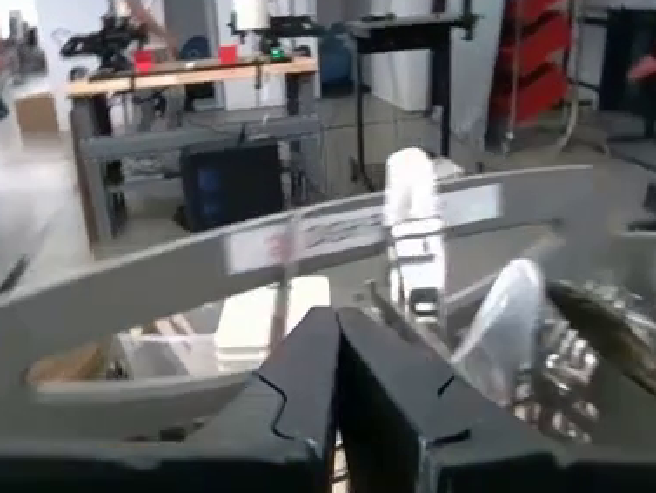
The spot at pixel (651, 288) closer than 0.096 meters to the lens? nope
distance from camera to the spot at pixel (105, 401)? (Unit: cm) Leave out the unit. 15.8
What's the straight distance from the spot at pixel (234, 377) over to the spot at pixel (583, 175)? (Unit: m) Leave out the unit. 0.153
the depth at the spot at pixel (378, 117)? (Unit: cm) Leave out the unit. 420.3
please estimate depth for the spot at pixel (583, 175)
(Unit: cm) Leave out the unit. 22.8
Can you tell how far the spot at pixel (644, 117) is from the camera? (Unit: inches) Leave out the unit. 164.1
